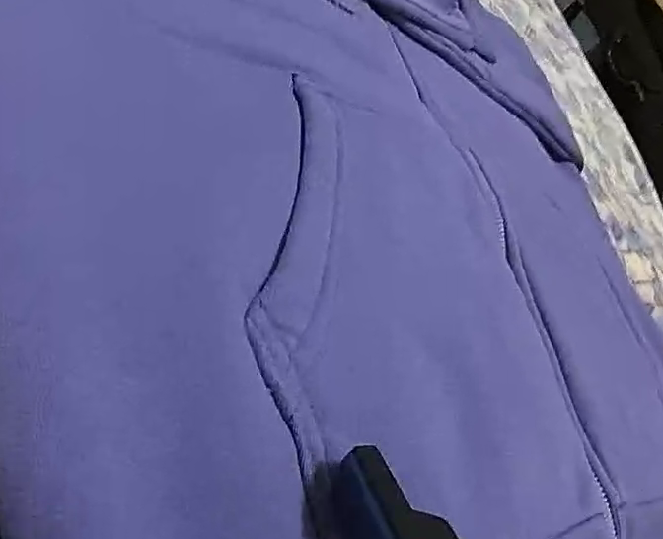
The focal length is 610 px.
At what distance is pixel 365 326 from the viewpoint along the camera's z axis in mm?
170

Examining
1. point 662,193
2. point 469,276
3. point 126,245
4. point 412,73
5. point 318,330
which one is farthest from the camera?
point 662,193

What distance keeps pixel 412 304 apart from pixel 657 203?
84.3 centimetres

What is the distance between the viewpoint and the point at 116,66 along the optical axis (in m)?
0.162

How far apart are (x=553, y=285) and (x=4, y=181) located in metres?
0.255

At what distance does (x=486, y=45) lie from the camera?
1.691 feet

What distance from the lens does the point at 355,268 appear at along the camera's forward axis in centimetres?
18.3

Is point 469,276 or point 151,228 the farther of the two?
point 469,276

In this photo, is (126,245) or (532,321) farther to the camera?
(532,321)

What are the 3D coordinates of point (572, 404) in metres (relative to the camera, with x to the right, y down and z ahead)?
(0.107, 0.055, 0.246)

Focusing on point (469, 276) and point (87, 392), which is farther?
point (469, 276)

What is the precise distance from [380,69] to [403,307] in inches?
6.53

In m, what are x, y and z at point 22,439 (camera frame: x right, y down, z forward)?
(-0.048, 0.027, 0.085)

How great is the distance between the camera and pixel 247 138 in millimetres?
187

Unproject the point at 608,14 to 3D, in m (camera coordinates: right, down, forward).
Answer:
(0.713, -0.617, 1.304)

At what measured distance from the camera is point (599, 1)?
1322 millimetres

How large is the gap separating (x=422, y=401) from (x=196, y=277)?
77 mm

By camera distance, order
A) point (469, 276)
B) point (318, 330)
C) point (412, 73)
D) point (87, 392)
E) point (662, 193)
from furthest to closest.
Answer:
1. point (662, 193)
2. point (412, 73)
3. point (469, 276)
4. point (318, 330)
5. point (87, 392)

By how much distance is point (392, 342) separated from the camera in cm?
17.5

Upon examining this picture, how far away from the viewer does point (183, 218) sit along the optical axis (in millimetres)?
144

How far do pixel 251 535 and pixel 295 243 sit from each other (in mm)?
86

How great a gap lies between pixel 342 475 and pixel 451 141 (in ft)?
0.744

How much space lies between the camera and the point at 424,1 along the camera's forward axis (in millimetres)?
431
